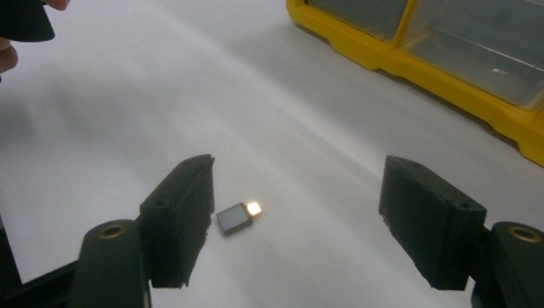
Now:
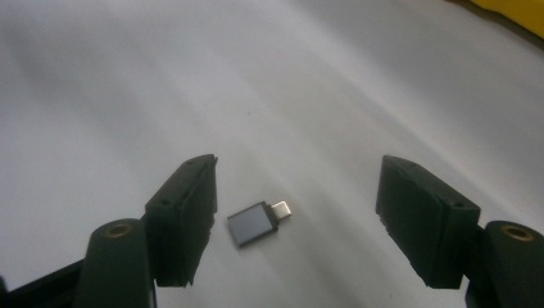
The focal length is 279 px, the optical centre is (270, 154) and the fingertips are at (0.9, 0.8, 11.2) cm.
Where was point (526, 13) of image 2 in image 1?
[418, 77]
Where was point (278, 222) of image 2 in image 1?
[252, 217]
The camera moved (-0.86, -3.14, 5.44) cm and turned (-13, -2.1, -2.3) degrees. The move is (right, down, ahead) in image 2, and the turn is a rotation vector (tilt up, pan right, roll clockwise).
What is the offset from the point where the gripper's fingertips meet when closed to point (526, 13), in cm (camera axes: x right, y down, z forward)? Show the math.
Same point in image 1: (418, 77)
Lens distortion: small
Corrected for the turn = (418, 77) rotated by (13, 2.1, 2.3) degrees = (451, 8)
Disparity in x = 451 - 526 = -75 px
Pixels from centre = 451 - 270 = 181 px
Depth = (focal length × move right - pixels from centre × move ahead) / disparity = (279 × (-0.86) - 181 × 5.44) / (-75) = (-239.94 - 984.64) / (-75) = -1224.58 / (-75) = 16.3 cm
Right of the camera = (x - centre x) × depth / focal length = (526 - 270) × 16.3 / 279 = 15.0 cm
Down from the camera = (y - centre y) × depth / focal length = (13 - 154) × 16.3 / 279 = -8.2 cm
Offset = (right, down, depth) - fingertips = (15.0, -8.2, 16.3) - (0.9, 0.8, 11.2) = (14.1, -9.0, 5.1) cm
Between the fingers? no
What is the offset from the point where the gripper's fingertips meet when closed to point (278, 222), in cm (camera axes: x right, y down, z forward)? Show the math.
Same point in image 1: (252, 217)
Lens distortion: small
Corrected for the turn = (252, 217) rotated by (13, 2.1, 2.3) degrees = (261, 152)
Disparity in y = 152 - 222 = -70 px
Pixels from centre = 152 - 154 = -2 px
Depth = (focal length × move down - pixels from centre × move ahead) / disparity = (279 × (-3.14) - (-2) × 5.44) / (-70) = (-876.06 - (-10.88)) / (-70) = -865.18 / (-70) = 12.4 cm
Right of the camera = (x - centre x) × depth / focal length = (278 - 270) × 12.4 / 279 = 0.4 cm
Down from the camera = (y - centre y) × depth / focal length = (222 - 154) × 12.4 / 279 = 3.0 cm
Offset = (right, down, depth) - fingertips = (0.4, 3.0, 12.4) - (0.9, 0.8, 11.2) = (-0.5, 2.2, 1.2) cm
Between the fingers? no
